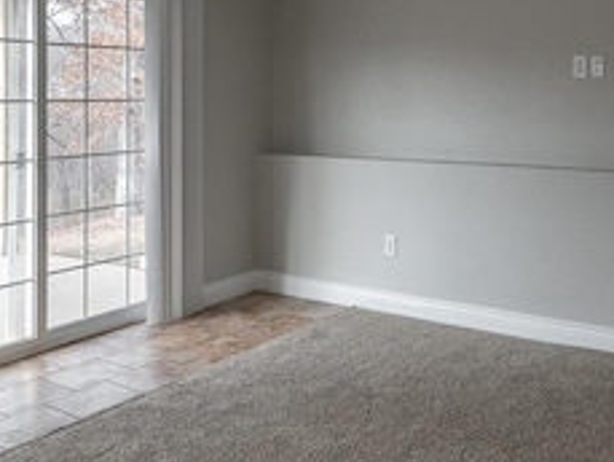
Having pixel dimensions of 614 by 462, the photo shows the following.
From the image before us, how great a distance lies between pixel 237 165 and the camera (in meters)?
5.15

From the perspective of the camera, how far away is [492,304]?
169 inches

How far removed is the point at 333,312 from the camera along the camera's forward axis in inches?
187

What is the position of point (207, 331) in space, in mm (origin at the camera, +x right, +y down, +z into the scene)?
(-535, 548, 4540)

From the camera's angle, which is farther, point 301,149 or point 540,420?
point 301,149

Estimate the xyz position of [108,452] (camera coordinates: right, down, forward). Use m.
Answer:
(-0.71, 0.80, 3.09)

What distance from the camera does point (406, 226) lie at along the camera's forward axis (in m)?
4.59

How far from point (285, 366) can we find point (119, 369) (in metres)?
0.83

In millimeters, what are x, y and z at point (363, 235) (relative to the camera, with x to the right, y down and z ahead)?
(376, 12, 4809)

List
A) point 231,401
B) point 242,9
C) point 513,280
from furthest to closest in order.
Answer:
point 242,9 → point 513,280 → point 231,401

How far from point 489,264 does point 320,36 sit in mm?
1928

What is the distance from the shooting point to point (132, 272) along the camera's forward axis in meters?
4.79

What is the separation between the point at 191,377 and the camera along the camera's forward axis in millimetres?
3813

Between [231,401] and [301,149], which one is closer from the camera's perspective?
[231,401]

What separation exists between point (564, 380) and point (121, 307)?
2598 millimetres

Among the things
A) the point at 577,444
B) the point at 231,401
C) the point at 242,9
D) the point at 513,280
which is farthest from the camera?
the point at 242,9

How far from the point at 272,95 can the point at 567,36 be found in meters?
2.19

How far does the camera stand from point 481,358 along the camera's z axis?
3.87m

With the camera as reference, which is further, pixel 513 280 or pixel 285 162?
pixel 285 162

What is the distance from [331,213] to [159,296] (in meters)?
1.16

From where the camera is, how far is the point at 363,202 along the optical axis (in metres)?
4.78

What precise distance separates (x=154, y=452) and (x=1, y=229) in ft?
5.47

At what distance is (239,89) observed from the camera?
5.09 m
